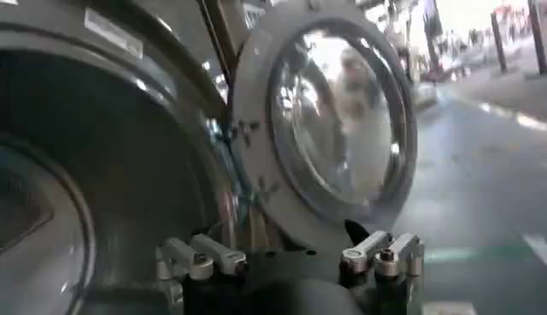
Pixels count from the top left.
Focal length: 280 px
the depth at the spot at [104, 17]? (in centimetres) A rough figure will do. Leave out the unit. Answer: 32
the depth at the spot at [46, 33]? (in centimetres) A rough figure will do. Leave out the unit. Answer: 27
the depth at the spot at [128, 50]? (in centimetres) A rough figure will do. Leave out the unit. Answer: 35
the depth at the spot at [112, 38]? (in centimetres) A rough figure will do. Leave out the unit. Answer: 33
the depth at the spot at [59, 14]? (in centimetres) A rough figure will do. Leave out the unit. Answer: 28
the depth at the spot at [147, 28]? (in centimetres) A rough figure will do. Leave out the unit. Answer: 36
